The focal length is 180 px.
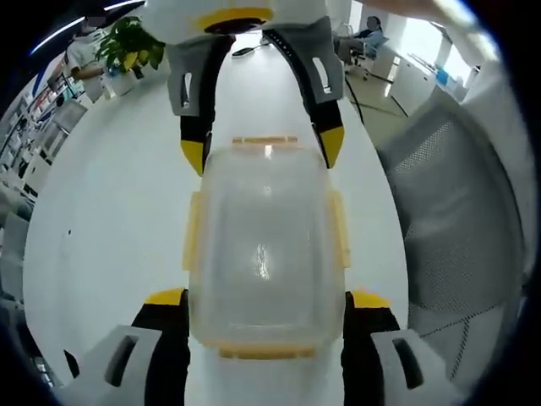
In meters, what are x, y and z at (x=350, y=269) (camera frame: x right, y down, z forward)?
(0.092, 0.067, 0.180)

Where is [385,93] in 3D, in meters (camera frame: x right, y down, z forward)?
(1.927, -1.910, 1.997)

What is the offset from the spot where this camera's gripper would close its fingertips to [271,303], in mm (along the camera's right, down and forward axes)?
(5, 22, 1)

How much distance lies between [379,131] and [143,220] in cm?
207.1

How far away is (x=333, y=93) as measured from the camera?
95 mm

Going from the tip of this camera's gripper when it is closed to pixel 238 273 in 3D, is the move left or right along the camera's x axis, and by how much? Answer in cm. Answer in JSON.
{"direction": "left", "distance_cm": 2.2}

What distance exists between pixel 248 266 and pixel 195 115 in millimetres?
124

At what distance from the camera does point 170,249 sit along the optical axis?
0.188 meters

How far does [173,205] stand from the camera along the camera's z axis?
0.697 feet

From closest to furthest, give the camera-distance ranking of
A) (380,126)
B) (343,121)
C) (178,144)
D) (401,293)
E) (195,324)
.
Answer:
(195,324), (401,293), (178,144), (343,121), (380,126)

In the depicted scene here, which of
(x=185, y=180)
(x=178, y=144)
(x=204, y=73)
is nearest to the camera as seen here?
(x=204, y=73)

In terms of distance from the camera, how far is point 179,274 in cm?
17.6

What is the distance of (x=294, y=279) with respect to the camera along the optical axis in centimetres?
13.4

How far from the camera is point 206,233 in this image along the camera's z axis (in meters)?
0.148

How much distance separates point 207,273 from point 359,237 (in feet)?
0.565

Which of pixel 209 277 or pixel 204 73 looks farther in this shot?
pixel 209 277

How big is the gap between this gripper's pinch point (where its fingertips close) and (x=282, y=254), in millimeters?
29

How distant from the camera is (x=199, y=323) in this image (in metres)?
0.112

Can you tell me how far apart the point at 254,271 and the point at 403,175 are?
263 mm

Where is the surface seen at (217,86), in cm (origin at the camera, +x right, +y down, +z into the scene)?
(-12.6, -30.3, 35.3)

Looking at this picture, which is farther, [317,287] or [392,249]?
[392,249]

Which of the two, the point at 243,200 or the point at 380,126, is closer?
the point at 243,200

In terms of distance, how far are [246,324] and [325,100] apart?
17.1 centimetres

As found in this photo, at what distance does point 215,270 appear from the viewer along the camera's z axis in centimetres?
13.8

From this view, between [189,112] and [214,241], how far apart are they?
10.6cm

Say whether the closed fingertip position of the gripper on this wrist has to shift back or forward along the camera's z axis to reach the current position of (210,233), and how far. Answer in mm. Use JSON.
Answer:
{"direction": "forward", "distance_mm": 26}

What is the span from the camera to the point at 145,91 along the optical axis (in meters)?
0.398
